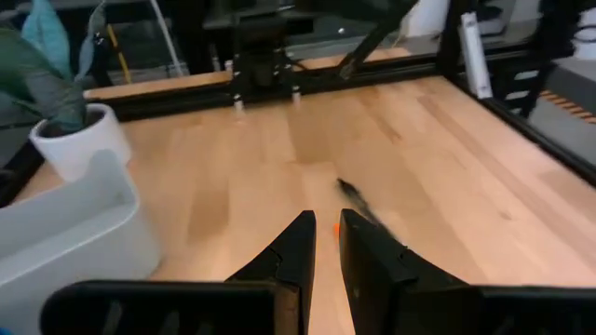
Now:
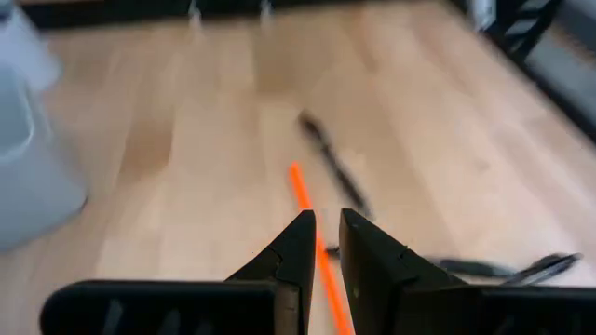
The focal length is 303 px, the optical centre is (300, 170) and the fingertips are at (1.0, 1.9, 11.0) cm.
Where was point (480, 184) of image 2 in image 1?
[508, 234]
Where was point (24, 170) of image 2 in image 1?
[121, 236]
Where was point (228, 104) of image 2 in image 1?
[273, 173]
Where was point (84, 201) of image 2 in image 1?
[159, 261]
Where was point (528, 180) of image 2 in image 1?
[552, 229]
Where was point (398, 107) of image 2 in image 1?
[421, 169]
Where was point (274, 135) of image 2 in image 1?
[316, 198]
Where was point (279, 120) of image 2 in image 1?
[319, 185]
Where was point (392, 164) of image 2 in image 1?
[424, 219]
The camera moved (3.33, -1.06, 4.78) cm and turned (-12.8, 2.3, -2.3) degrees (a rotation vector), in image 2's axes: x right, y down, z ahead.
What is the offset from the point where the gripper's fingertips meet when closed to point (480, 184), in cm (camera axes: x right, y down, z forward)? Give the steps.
In image 1: (508, 234)
Lens distortion: small, but the parallax is too slight for a reliable depth
Estimated depth ≈ 27.7 cm
Right of the camera ≈ 16.7 cm
Down from the camera ≈ 1.3 cm
From the fingertips = (right, down, depth) - fingertips = (16.7, 1.3, 27.7) - (1.0, 1.9, 11.0) = (15.7, -0.6, 16.7) cm
Would closing now pinch that exact spot? no
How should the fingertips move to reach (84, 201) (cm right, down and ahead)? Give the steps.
In image 1: (159, 261)
Lens distortion: small
Without the rotation = (159, 261) rotated by (12.8, -2.3, 2.3) degrees = (148, 186)
Disparity in x = 148 - 84 = 64 px
Pixels from centre = 148 - 300 = -152 px
Depth = (focal length * move right - pixels from centre * move ahead) / disparity = (303 * 3.33 - (-152) * 4.78) / 64 = (1008.99 - (-726.56)) / 64 = 1735.55 / 64 = 27.1 cm
Right of the camera ≈ -19.6 cm
Down from the camera ≈ 2.8 cm
From the fingertips = (right, down, depth) - fingertips = (-19.6, 2.8, 27.1) - (1.0, 1.9, 11.0) = (-20.6, 0.9, 16.1) cm
Would closing now pinch that exact spot? no
